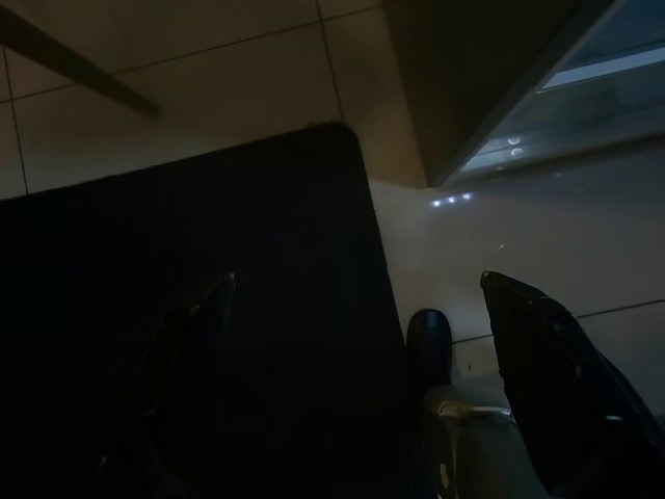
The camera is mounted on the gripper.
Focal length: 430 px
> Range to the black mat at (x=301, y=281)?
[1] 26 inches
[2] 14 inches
[1]
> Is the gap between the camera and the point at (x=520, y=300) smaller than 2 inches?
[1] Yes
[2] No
[2]
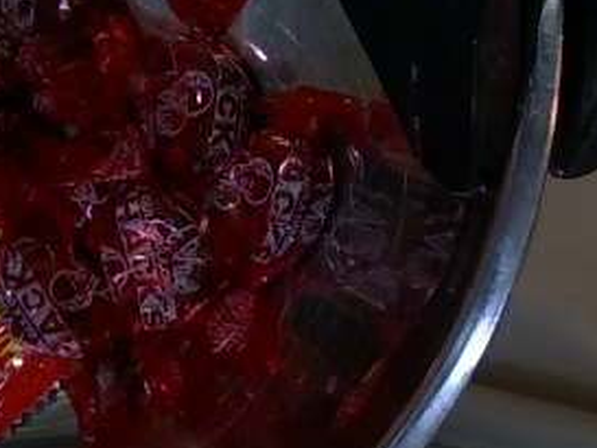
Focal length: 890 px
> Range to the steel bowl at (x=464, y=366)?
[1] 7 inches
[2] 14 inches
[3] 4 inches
[3]
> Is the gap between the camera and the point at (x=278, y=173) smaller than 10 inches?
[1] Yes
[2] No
[1]
